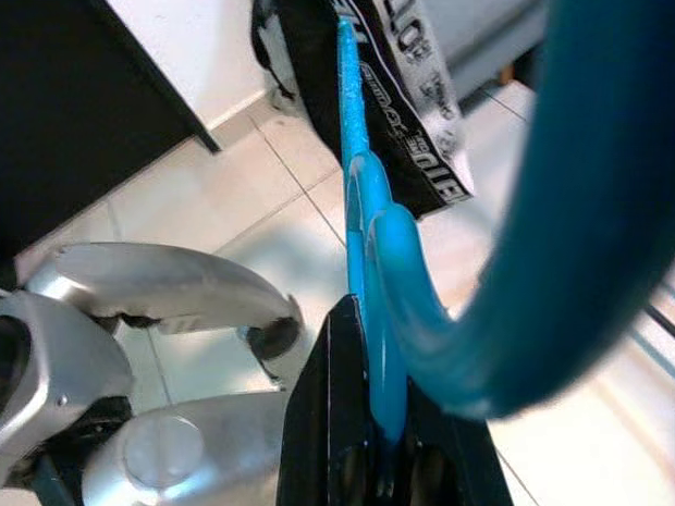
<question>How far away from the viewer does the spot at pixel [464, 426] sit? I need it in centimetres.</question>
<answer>6.7</answer>
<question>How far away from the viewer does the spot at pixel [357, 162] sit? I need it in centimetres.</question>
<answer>11.1</answer>
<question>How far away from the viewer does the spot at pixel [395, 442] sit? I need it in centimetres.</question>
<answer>6.7</answer>
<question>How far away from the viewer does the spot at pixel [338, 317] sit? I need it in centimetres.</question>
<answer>8.6</answer>
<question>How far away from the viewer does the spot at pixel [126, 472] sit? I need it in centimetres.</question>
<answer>29.3</answer>
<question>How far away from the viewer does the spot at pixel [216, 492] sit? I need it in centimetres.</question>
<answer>31.8</answer>
